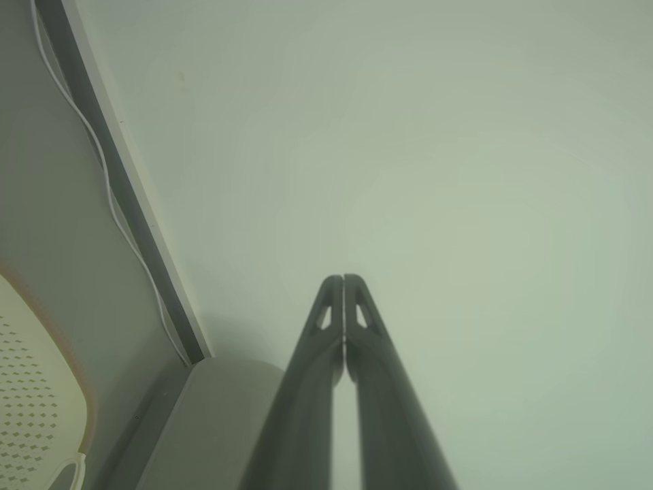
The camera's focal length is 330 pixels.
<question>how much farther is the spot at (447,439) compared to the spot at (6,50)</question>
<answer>About 484 millimetres.</answer>
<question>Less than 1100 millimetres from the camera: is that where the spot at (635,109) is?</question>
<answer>Yes.</answer>
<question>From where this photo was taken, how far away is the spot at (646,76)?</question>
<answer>About 478 millimetres.</answer>
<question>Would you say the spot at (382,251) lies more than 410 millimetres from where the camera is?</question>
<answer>Yes.</answer>
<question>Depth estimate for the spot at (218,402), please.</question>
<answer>About 670 millimetres.</answer>
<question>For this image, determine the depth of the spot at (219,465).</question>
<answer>About 558 millimetres.</answer>
